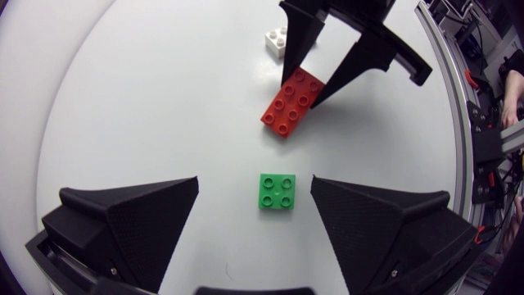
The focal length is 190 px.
Set the gripper width for the green brick seen at 277,191: how wide is it in cm?
3.1
Please tell me the depth of the green brick seen at 277,191 as seen from the camera. Give it in cm.
15.5
Give me the range from the camera to the white brick seen at 276,39. Give it in cm.
20.5
